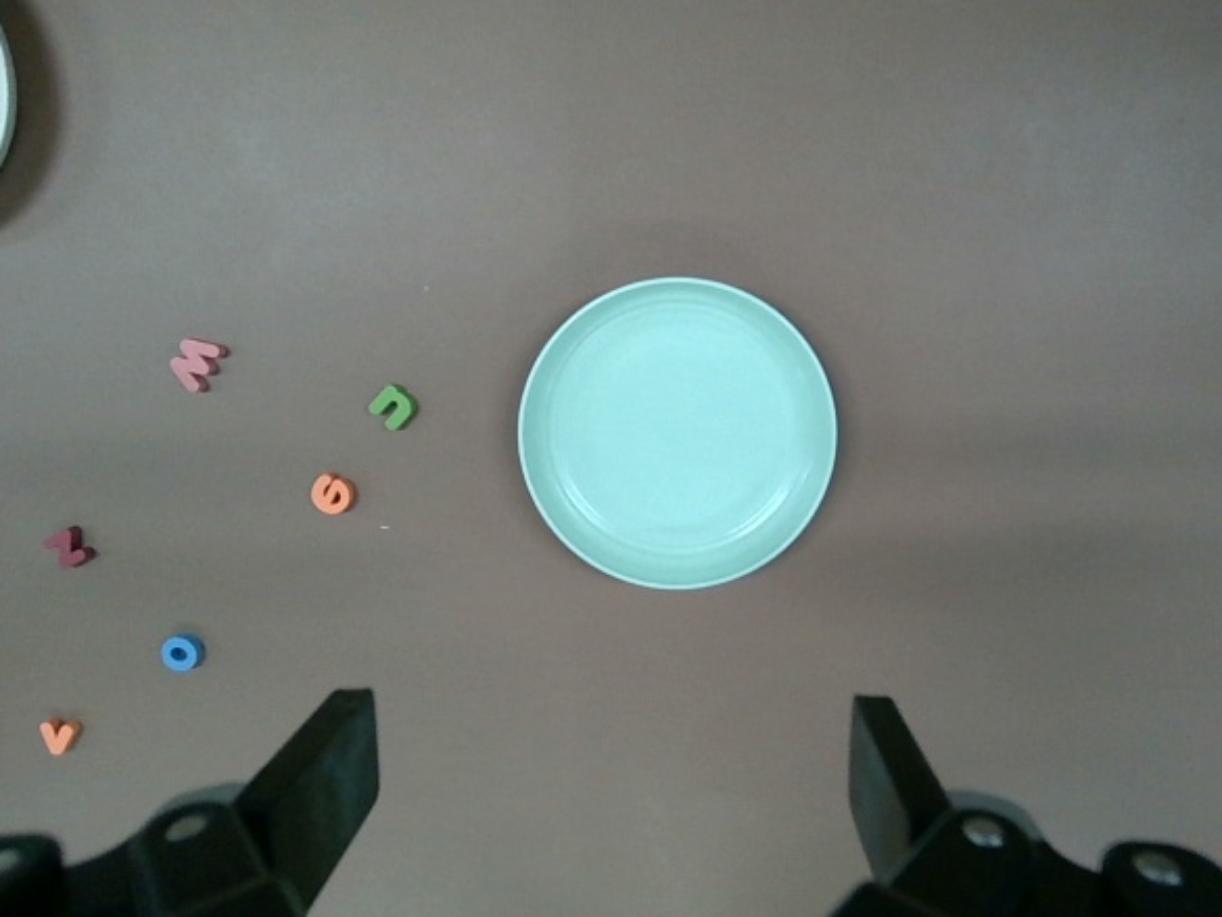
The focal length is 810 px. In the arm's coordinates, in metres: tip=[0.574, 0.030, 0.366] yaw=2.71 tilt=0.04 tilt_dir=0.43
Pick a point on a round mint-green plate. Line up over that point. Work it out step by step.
Round mint-green plate: pixel (675, 406)
Where the gripper would land: (667, 428)
Error right in the picture ≈ 0.005 m
Error up in the picture ≈ 0.015 m
Picture right, in the arm's axes = (cos(yaw), sin(yaw)) = (cos(2.71), sin(2.71)) = (-0.908, 0.418)
Picture up, in the arm's axes = (-sin(yaw), cos(yaw)) = (-0.418, -0.908)
Move = error right * picture right + error up * picture up = 0.005 * (-0.908, 0.418) + 0.015 * (-0.418, -0.908) = (-0.011, -0.012) m
Goal = tip + move = (0.574, 0.030) + (-0.011, -0.012) = (0.563, 0.018) m
Length of the move = sqrt((-0.011)^2 + (-0.012)^2) = 0.016 m
Lined up before the move (within 0.02 m)? 0.016 < 0.02, so yes
